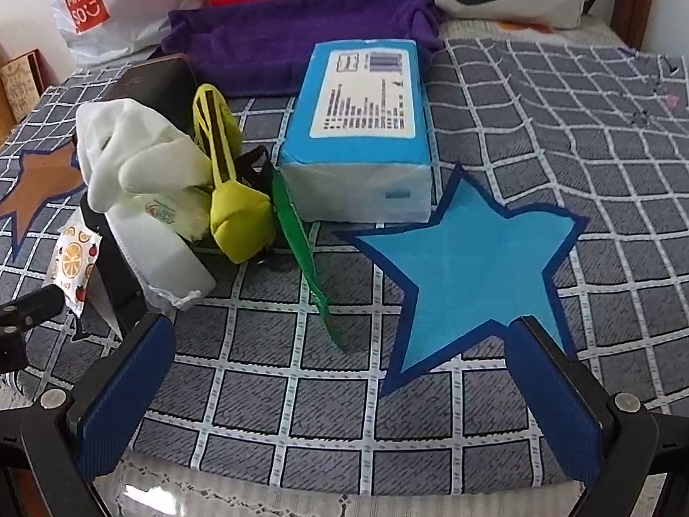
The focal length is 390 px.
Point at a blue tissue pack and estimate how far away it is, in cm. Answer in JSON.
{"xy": [355, 153], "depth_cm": 21.9}
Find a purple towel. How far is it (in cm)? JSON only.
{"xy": [250, 48], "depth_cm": 44.8}
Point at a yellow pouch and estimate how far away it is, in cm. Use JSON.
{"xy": [243, 227], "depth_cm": 19.9}
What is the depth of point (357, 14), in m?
0.481
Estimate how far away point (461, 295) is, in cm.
20.9
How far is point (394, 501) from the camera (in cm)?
14.4
